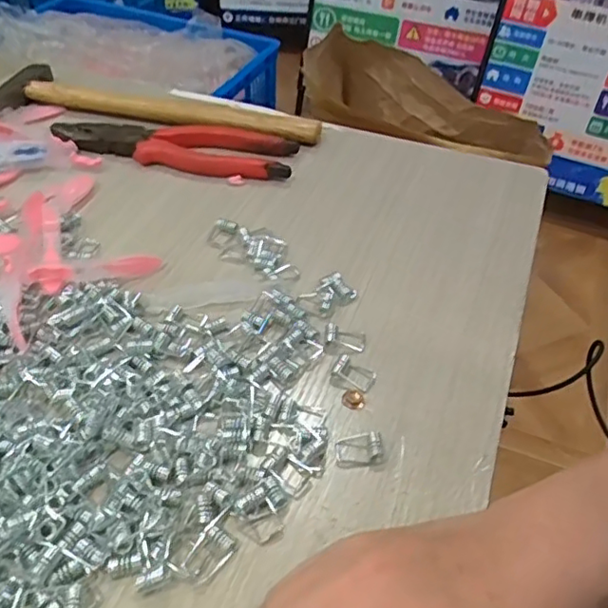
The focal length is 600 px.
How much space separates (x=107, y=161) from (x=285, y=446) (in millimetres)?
288

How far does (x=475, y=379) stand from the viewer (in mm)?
319

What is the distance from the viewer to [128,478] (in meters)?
0.265

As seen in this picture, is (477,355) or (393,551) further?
(477,355)

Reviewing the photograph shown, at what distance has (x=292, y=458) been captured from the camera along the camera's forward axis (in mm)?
277

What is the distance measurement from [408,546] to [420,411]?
0.112 metres

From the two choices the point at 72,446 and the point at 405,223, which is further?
the point at 405,223

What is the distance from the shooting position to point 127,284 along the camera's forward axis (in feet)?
1.173

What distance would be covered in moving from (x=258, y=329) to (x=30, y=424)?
0.403 ft

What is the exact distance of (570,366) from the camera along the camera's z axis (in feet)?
4.152

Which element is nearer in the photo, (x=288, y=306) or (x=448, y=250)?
(x=288, y=306)

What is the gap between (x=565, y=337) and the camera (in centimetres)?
135.4

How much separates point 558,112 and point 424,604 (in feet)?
5.315

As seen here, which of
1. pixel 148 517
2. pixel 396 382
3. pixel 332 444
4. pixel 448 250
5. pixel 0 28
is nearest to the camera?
pixel 148 517

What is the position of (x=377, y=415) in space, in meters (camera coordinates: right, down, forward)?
(0.037, 0.056, 0.299)

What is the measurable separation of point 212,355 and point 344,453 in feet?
0.287

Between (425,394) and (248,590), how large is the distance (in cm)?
13.2

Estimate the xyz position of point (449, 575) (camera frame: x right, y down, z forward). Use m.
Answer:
(0.046, 0.086, 0.189)

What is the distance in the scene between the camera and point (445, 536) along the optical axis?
0.689ft

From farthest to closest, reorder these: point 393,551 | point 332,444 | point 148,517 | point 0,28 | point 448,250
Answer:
point 0,28 > point 448,250 > point 332,444 > point 148,517 > point 393,551

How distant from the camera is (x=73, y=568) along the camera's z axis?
239mm

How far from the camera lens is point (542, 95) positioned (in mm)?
1553

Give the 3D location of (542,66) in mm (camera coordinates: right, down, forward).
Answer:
(618, -613, 1543)
